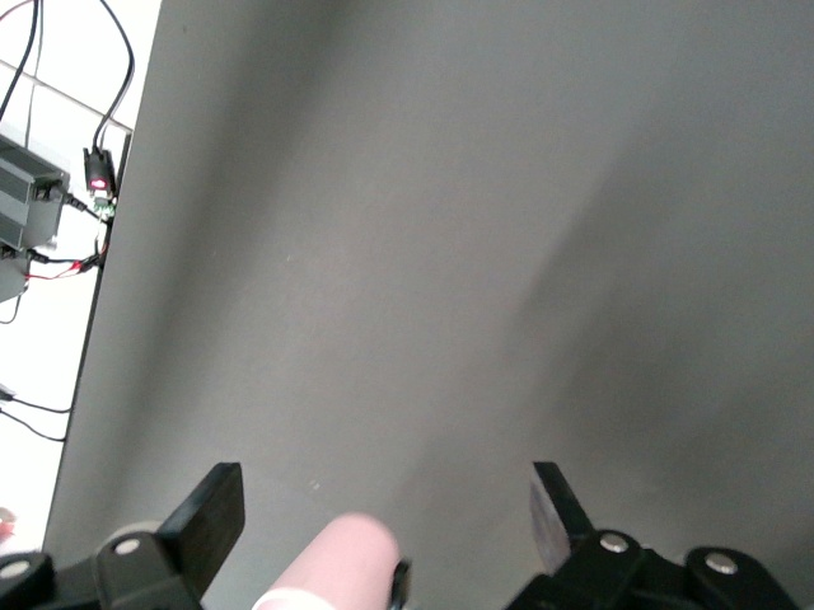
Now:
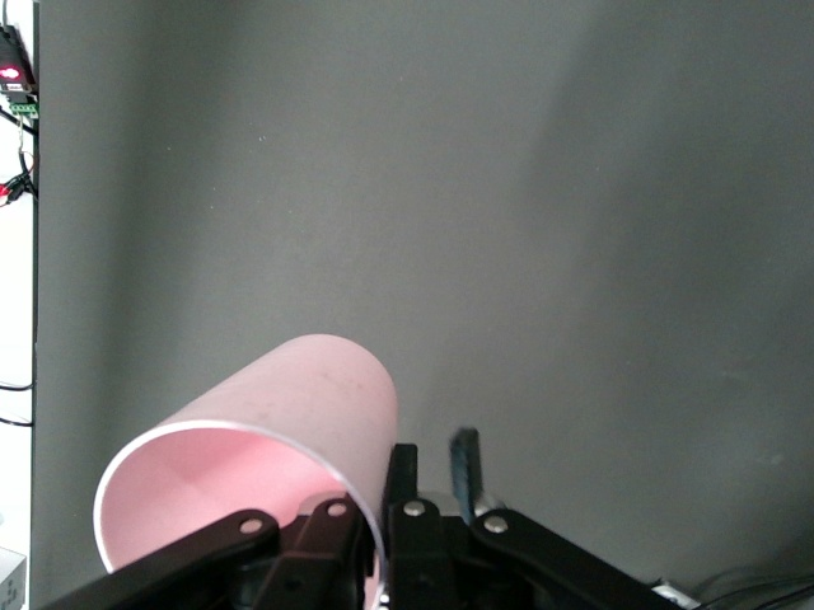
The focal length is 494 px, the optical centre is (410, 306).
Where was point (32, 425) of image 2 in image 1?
[64, 441]
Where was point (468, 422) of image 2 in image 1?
[431, 493]
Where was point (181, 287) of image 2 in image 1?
[208, 356]
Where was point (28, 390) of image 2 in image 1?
[65, 414]
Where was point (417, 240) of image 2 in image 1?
[404, 350]
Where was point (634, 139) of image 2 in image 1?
[582, 301]
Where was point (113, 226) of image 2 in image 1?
[159, 302]
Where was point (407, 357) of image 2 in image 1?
[386, 436]
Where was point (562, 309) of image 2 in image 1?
[515, 418]
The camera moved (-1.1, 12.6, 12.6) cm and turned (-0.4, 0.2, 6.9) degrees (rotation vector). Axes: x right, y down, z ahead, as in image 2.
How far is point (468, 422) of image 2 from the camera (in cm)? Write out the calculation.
Same point in image 1: (431, 493)
Lens distortion: small
Without the rotation = (431, 493) rotated by (0.4, -0.2, -6.9) degrees = (451, 485)
Disparity in y = 485 - 422 = 63 px
Pixels from centre = 485 - 306 = 179 px
Depth = (focal length * move down - pixels from centre * move ahead) / disparity = (494 * 12.6 - 179 * 12.6) / 63 = (6224.4 - 2255.4) / 63 = 3969 / 63 = 63.0 cm
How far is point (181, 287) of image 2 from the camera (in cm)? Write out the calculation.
Same point in image 1: (208, 356)
Lens distortion: small
Without the rotation = (208, 356) rotated by (0.4, -0.2, -6.9) degrees = (213, 377)
Disparity in y = 377 - 287 = 90 px
Pixels from centre = 377 - 306 = 71 px
Depth = (focal length * move down - pixels from centre * move ahead) / disparity = (494 * 12.6 - 71 * 12.6) / 90 = (6224.4 - 894.6) / 90 = 5329.8 / 90 = 59.2 cm
